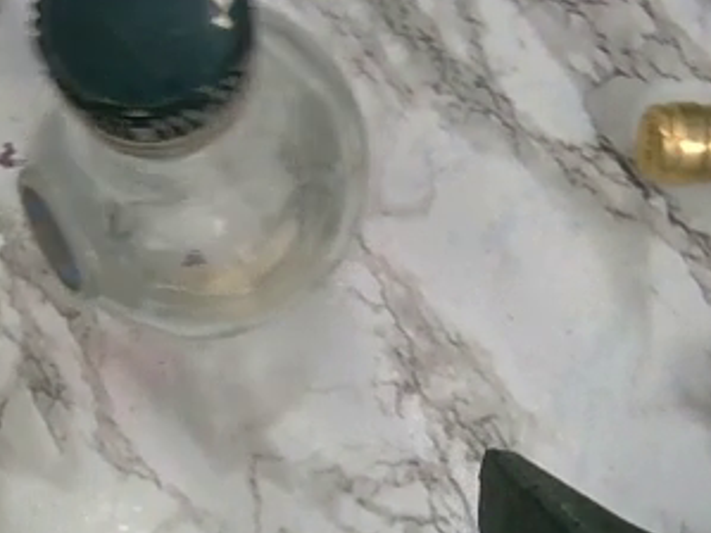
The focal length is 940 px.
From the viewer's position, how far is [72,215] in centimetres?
20.9

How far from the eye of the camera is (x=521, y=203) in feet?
1.25

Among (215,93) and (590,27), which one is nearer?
(215,93)

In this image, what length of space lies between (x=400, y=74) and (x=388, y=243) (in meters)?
0.07

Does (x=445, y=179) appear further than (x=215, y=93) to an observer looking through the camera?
Yes

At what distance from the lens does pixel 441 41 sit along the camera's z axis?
1.251ft

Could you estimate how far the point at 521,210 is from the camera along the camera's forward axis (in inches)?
15.03

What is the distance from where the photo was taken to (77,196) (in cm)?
20.6

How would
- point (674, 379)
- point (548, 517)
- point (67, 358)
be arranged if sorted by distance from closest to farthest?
point (548, 517) < point (67, 358) < point (674, 379)

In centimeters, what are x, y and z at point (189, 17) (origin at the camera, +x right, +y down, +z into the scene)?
(-2.1, -3.1, 11.7)

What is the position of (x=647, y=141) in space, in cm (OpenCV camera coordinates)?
(10.6, -4.5, 35.7)

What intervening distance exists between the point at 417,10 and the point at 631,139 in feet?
0.33

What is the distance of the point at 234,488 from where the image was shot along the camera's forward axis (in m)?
0.36

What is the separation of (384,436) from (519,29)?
170 mm

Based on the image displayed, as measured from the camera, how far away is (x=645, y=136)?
35.9 cm

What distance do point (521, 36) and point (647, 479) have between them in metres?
0.18

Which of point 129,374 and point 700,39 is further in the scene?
point 700,39

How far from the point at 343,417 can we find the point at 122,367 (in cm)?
9.0

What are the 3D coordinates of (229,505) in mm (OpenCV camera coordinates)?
(-50, 96, 364)

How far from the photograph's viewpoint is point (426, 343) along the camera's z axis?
14.77 inches

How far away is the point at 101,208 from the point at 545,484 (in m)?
0.12

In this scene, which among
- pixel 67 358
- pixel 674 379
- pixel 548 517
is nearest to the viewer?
pixel 548 517

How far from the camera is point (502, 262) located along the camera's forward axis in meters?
0.38
